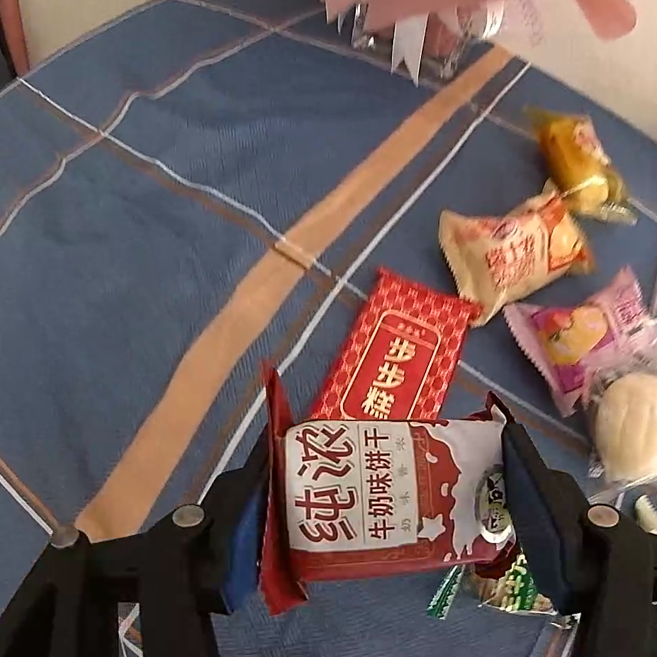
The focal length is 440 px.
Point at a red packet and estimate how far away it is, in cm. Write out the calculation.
Location: (394, 370)
Edges: (346, 342), (449, 383)
Span in pixels = √((449 - 346)² + (383 - 342)²) = 111 px
True span ≈ 5.4 cm
Depth = focal length · true span / span in pixels = 440 · 5.4 / 111 = 21.4 cm
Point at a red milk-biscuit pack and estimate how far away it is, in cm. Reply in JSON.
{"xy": [366, 497], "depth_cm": 9.5}
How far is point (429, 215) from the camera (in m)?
0.274
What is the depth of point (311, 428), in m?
0.097
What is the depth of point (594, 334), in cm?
21.3
